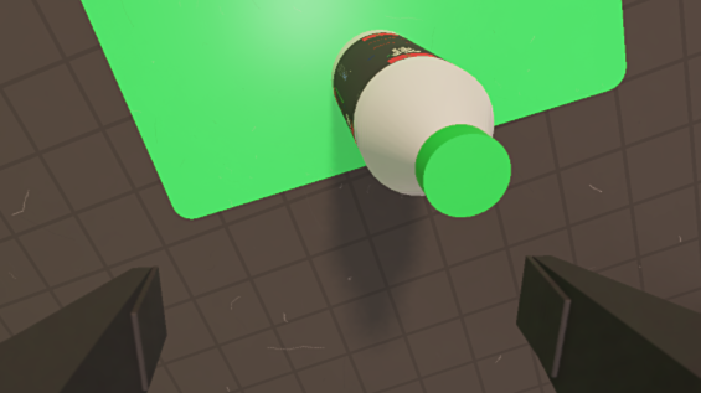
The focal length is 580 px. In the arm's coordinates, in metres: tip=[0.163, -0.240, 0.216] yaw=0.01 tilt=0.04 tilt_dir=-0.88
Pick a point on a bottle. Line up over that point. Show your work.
Bottle: pixel (421, 123)
Where the gripper would land: (296, 77)
Error right in the picture ≈ 0.040 m
Error up in the picture ≈ 0.011 m (measured in the arm's xy plane; from this camera angle, the point appears below the landing spot)
Picture right, in the arm's axes = (cos(yaw), sin(yaw)) = (cos(0.01), sin(0.01)) = (1.000, 0.010)
Picture up, in the arm's axes = (-sin(yaw), cos(yaw)) = (-0.010, 1.000)
Move = error right × picture right + error up × picture up = 0.040 × (1.000, 0.010) + 0.011 × (-0.010, 1.000) = (0.040, 0.011) m
New position = tip + move = (0.163, -0.240) + (0.040, 0.011) = (0.203, -0.229) m
Distance to move = √(0.040² + 0.011²) = 0.041 m
Lined up before moving (within 0.02 m)? 0.041 ≥ 0.02, so no
